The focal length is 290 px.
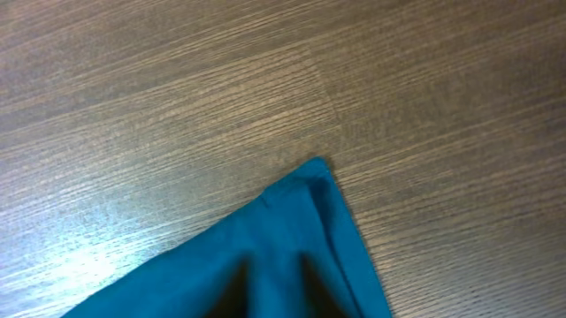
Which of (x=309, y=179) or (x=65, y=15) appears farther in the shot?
(x=65, y=15)

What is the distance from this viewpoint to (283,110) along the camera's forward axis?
0.184 metres

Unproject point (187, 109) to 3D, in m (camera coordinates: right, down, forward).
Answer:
(-0.062, -0.033, 0.192)

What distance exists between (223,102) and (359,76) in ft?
0.293

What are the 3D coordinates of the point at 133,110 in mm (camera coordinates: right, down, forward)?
(-101, -33, 198)

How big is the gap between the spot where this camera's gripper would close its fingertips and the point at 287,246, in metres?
0.076

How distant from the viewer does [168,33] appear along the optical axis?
0.670ft

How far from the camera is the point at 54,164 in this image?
19.9 cm

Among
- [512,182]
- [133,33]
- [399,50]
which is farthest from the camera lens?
[133,33]

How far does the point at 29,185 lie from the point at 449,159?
0.906 feet

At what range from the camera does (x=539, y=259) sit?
0.151 m

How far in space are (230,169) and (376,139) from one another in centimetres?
9.2

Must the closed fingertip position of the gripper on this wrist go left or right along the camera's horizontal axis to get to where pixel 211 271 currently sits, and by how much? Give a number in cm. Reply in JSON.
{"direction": "left", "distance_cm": 4.1}

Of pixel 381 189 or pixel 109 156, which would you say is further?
pixel 109 156

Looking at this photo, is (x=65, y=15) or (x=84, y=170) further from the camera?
(x=65, y=15)

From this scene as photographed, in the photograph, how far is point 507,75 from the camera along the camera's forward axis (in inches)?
6.67

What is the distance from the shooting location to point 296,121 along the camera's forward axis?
0.181 metres

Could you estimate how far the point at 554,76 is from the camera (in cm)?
16.6

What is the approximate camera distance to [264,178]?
17.8 cm

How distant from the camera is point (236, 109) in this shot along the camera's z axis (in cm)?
18.8

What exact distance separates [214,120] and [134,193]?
0.233ft

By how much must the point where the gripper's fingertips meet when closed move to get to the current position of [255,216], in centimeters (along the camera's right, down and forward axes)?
(-1.5, 0.0, 7.8)

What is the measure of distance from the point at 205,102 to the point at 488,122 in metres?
0.174

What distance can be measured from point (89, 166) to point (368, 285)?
0.195 metres

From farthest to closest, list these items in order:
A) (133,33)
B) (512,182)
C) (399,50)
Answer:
(133,33) → (399,50) → (512,182)

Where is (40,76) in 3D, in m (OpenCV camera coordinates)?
(-0.180, -0.061, 0.212)

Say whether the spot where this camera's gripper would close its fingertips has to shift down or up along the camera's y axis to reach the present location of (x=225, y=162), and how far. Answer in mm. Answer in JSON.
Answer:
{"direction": "up", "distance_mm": 32}
